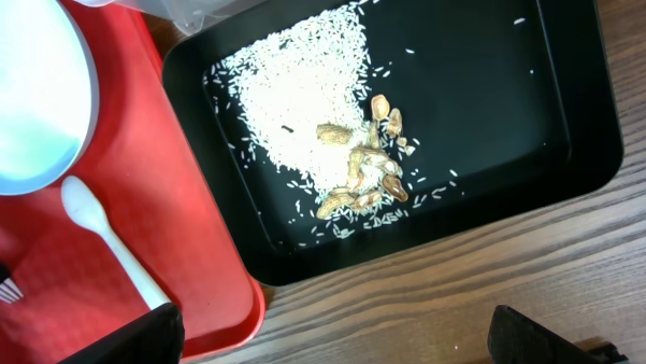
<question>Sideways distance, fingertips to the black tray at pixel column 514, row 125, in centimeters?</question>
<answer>13.0 cm to the right.</answer>
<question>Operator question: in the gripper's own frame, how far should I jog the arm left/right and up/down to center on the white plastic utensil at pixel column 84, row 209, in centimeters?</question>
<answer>It's 21.9 cm to the left and 6.6 cm down.</answer>
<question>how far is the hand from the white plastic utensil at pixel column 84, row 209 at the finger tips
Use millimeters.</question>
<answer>Around 299 mm, I'd say.</answer>
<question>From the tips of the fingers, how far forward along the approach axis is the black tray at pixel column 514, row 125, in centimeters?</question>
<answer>About 18.2 cm.</answer>
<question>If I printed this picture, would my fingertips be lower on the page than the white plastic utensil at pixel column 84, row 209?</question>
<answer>Yes.</answer>
